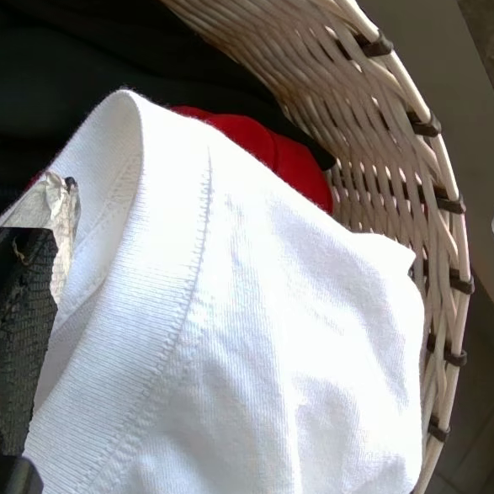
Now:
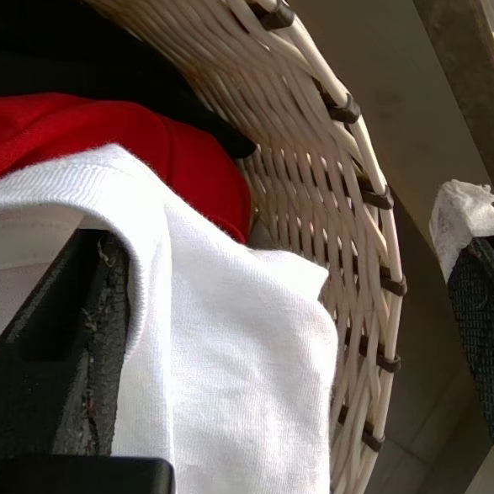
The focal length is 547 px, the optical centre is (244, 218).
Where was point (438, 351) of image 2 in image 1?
[482, 380]
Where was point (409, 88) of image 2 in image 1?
[462, 116]
